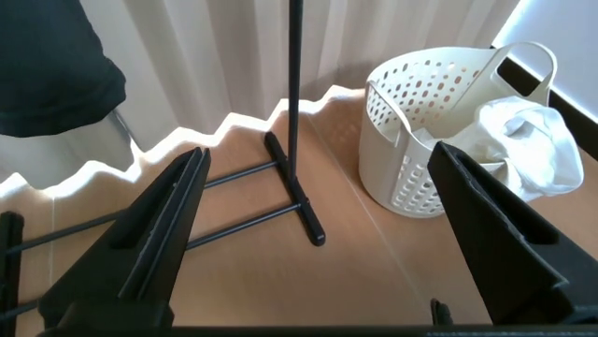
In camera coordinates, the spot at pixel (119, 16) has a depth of 66 centimeters.
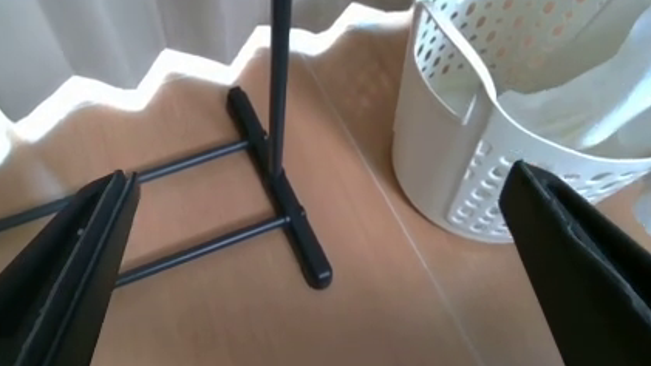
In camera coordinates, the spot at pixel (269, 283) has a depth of 80 centimeters.
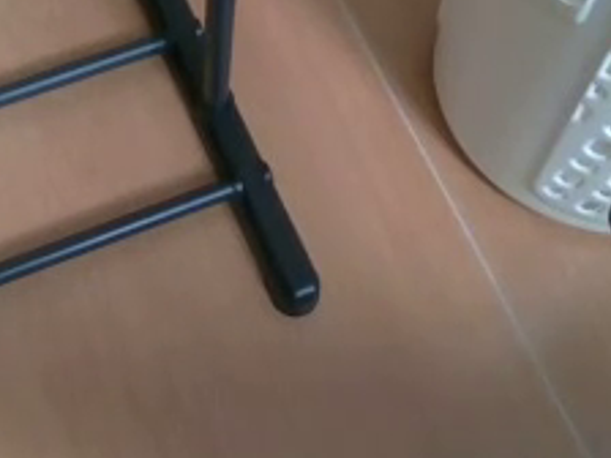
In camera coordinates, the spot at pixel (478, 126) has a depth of 79 centimeters.
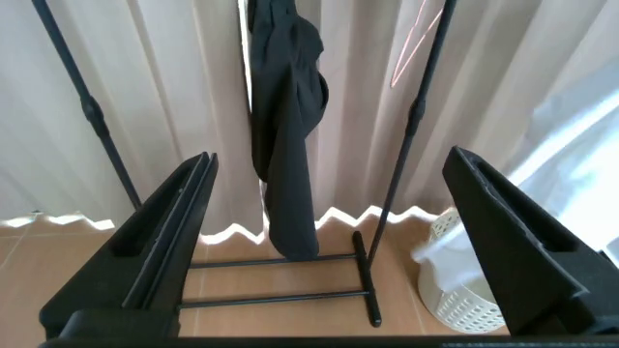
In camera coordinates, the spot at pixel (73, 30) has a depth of 81 centimeters.
